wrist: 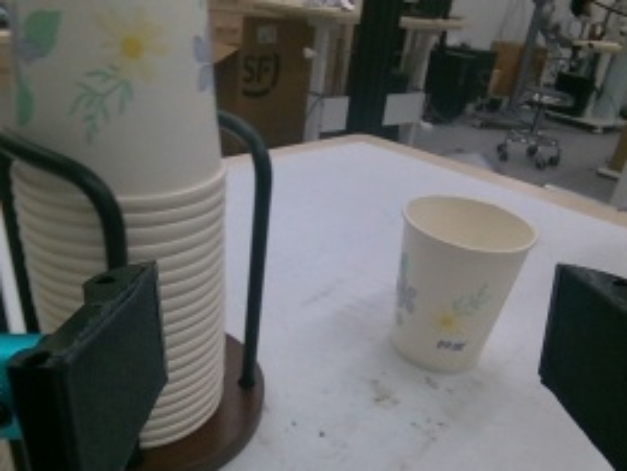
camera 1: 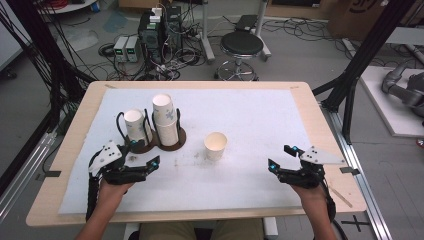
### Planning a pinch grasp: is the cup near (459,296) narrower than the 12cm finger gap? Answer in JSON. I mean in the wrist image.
{"value": true}

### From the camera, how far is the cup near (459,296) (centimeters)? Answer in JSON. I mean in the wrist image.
{"value_cm": 25.8}

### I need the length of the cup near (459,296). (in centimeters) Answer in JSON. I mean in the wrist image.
{"value_cm": 9.8}

